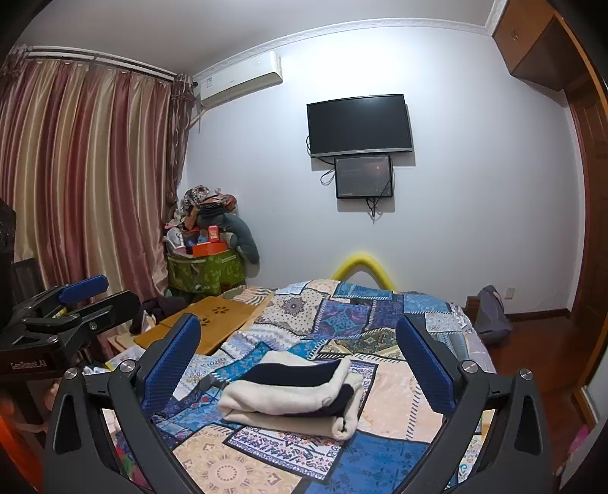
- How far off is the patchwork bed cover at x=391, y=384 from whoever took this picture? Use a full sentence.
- The distance from the camera to the patchwork bed cover at x=391, y=384 is 396 mm.
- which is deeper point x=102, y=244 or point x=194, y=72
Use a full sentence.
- From the camera's viewpoint, the farther of point x=102, y=244 and point x=194, y=72 is point x=194, y=72.
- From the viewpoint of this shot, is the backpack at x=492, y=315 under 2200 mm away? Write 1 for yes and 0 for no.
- 1
